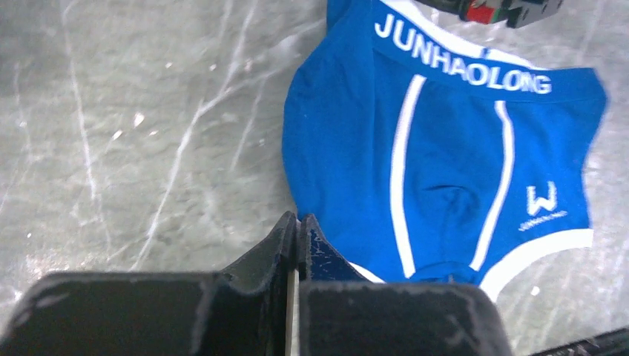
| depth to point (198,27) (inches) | 6.9 |
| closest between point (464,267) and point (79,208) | point (79,208) |
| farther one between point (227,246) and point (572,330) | point (572,330) |
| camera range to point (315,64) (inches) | 7.8 |
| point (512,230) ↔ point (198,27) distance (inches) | 11.8 |
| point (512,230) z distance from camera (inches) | 11.4 |
